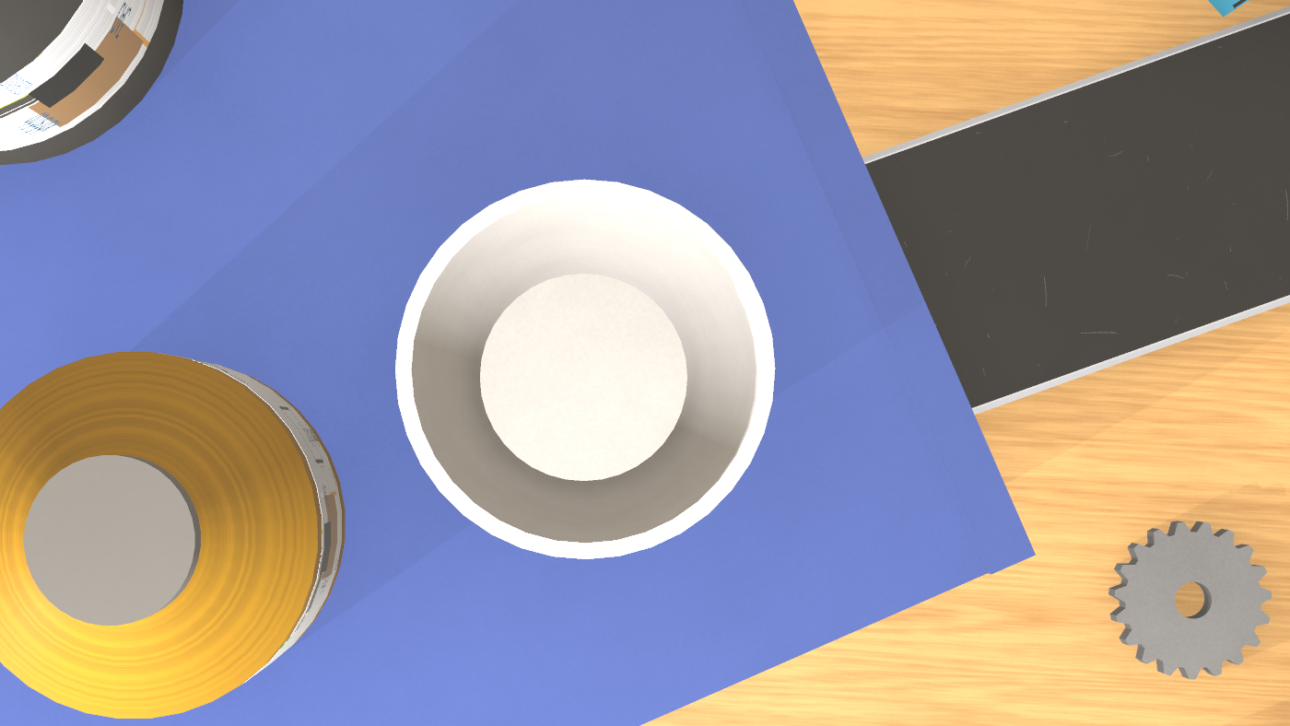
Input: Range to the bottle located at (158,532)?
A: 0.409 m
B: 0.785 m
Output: B: 0.785 m
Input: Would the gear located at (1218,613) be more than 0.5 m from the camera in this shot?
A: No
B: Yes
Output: B: Yes
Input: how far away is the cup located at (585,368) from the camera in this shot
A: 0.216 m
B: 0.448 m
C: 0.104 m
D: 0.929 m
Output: D: 0.929 m
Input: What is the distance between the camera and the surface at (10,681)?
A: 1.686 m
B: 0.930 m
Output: B: 0.930 m
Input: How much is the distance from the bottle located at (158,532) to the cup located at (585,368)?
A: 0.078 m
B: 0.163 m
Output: B: 0.163 m
